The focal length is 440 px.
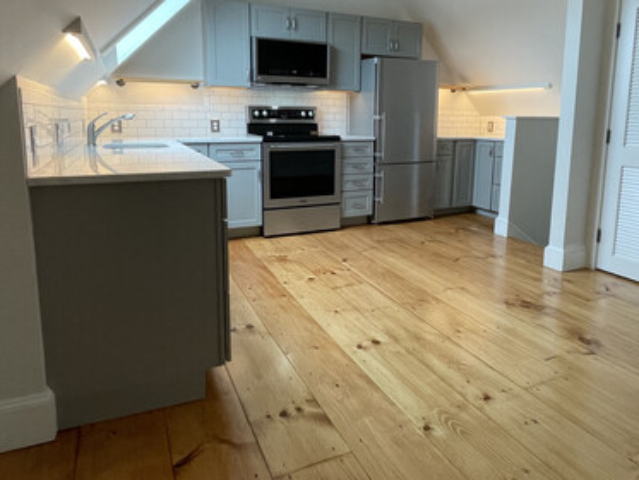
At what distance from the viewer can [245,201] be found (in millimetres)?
4113

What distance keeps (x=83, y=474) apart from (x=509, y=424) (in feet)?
4.69

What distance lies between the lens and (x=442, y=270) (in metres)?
3.34

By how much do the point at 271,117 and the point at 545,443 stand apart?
3.78m

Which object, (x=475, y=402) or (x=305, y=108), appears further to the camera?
(x=305, y=108)

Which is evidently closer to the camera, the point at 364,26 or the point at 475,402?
the point at 475,402

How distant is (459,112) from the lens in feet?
18.2

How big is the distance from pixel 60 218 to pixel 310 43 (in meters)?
3.39

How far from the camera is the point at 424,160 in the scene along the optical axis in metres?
4.74

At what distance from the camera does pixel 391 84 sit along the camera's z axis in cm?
439

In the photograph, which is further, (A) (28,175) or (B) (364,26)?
(B) (364,26)

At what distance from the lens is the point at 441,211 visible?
5179 millimetres

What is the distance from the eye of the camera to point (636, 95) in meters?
2.78

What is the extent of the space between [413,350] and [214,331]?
0.95 m

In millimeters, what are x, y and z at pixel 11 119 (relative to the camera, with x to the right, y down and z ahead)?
(-930, -378, 1376)

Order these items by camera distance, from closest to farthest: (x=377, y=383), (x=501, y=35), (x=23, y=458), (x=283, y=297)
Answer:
1. (x=23, y=458)
2. (x=377, y=383)
3. (x=283, y=297)
4. (x=501, y=35)

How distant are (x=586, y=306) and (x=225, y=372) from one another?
2122 mm

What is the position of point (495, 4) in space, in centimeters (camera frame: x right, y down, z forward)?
(169, -226, 389)

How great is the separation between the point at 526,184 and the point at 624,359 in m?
2.46

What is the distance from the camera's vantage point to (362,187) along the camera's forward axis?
459 cm

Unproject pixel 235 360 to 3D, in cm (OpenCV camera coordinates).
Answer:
(-37, 53, 216)

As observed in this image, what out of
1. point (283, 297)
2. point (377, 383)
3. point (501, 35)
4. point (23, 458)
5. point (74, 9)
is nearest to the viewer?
point (74, 9)

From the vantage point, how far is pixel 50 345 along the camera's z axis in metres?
1.64
